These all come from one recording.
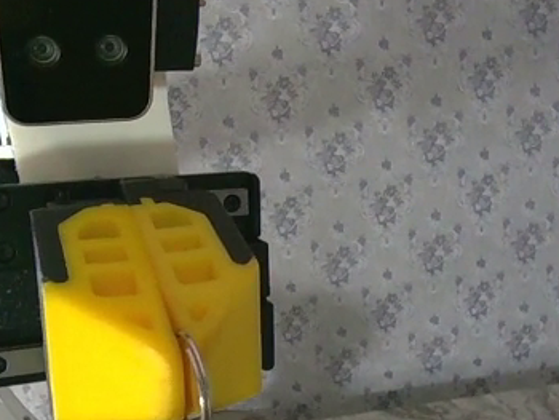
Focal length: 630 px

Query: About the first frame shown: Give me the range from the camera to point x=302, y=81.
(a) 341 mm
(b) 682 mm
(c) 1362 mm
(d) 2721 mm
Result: b
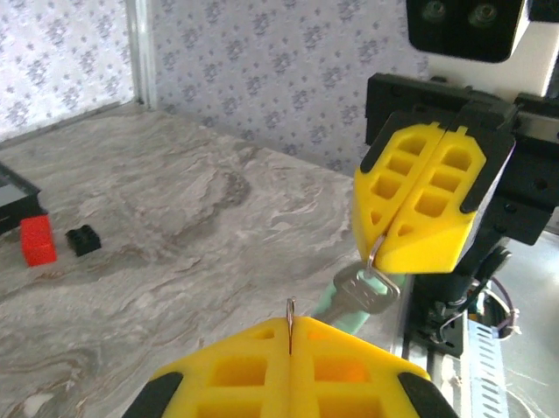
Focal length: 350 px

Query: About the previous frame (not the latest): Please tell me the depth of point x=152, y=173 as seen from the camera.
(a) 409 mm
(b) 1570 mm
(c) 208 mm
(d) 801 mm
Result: c
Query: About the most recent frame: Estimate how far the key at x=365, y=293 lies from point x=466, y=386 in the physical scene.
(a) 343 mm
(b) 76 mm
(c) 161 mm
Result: a
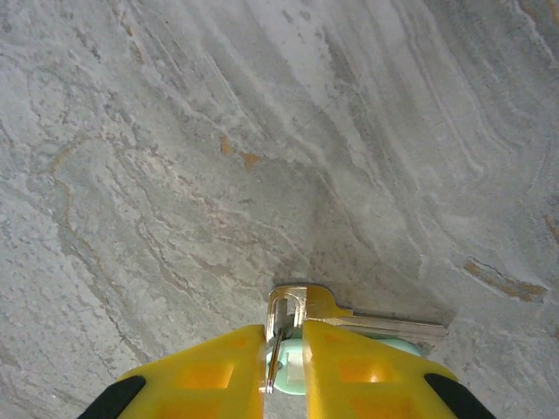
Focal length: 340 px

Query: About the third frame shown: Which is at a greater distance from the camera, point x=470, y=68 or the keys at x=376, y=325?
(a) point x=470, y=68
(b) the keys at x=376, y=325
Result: b
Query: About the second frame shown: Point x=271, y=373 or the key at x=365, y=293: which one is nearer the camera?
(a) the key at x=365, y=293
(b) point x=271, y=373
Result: b
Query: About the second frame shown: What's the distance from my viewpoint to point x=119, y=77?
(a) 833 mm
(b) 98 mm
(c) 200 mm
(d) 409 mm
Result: a
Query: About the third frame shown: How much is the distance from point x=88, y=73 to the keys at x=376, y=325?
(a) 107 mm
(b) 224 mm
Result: a
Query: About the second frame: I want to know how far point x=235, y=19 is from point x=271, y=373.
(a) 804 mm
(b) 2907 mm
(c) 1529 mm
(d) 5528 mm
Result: a
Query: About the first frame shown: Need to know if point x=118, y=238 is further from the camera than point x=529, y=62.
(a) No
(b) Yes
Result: a
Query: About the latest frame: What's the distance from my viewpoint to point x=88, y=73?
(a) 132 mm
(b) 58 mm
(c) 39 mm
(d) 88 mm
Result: d
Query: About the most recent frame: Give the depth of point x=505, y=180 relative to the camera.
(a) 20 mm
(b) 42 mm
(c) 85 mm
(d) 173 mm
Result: c
